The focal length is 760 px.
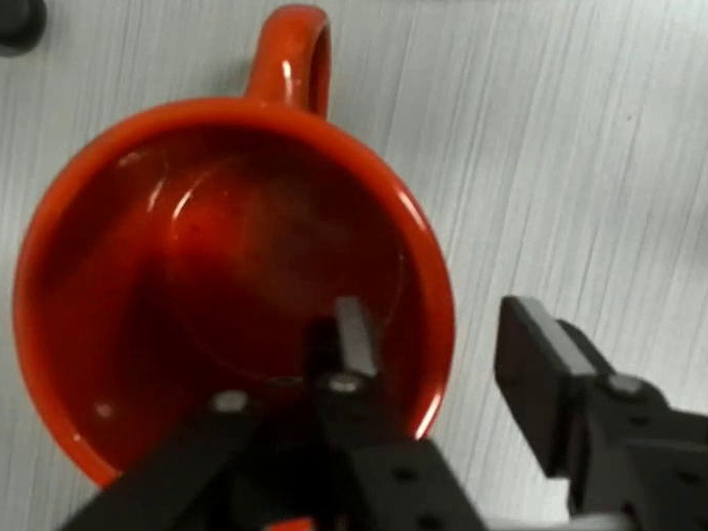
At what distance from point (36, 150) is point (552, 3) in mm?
161

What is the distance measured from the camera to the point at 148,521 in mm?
92

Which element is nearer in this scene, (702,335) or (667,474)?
(667,474)

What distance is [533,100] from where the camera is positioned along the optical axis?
219mm

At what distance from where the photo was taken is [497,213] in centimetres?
22.3

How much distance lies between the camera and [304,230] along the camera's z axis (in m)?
0.208

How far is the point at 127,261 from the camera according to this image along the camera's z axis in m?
0.193

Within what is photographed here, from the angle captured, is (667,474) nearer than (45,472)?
Yes

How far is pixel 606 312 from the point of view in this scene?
8.80 inches

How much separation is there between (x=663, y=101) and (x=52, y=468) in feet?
0.722

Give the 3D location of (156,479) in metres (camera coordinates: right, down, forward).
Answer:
(-0.026, 0.029, 0.100)

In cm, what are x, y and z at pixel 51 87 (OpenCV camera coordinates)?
(-9.5, -5.6, 23.3)

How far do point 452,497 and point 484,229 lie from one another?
0.137 metres

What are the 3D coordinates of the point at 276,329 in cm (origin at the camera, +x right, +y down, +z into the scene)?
(-2.2, 1.8, 21.4)

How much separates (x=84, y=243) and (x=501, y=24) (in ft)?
0.423

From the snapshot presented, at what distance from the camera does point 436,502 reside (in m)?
0.093

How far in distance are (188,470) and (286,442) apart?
0.020m

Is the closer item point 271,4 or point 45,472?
point 271,4

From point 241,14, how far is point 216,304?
87mm

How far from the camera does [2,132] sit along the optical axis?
237 millimetres

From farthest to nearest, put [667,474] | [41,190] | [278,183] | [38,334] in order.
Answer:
[41,190] > [278,183] > [38,334] > [667,474]

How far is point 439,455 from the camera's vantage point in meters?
0.103

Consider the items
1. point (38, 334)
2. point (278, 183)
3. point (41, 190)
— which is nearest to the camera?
point (38, 334)
